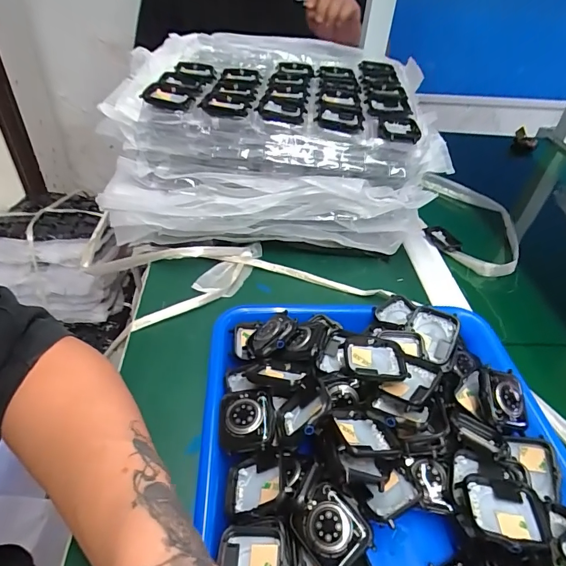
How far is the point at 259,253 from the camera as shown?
47.4 centimetres

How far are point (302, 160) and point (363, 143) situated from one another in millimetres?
61

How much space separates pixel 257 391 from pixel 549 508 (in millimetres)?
192

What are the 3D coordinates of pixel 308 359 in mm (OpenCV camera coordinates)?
(19, 58, 311)

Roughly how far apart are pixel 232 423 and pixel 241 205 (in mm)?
236

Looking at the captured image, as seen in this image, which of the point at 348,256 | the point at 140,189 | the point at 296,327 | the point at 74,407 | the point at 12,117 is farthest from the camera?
the point at 12,117

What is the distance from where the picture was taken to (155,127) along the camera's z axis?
1.295 ft

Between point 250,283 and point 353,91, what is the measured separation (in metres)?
0.242

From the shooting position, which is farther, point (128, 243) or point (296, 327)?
point (128, 243)

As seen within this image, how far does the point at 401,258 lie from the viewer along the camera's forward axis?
0.464 m

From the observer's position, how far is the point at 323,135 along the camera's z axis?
15.47 inches

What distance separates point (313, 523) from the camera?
237 mm

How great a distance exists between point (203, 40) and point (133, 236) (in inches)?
13.01

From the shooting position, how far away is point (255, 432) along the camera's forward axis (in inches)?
10.53

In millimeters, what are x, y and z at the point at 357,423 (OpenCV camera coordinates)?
(51, 96, 277)

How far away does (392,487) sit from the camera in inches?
10.26

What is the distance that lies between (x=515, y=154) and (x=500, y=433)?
0.668 meters

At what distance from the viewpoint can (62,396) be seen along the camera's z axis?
0.837 feet

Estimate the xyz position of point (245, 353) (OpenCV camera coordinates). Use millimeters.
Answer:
(-31, 59, 341)

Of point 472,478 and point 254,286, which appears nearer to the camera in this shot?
point 472,478

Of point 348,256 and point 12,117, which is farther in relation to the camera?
point 12,117

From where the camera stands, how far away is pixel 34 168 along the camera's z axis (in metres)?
1.192

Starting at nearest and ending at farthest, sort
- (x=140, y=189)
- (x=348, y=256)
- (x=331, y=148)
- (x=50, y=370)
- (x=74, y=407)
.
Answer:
(x=74, y=407) → (x=50, y=370) → (x=331, y=148) → (x=140, y=189) → (x=348, y=256)
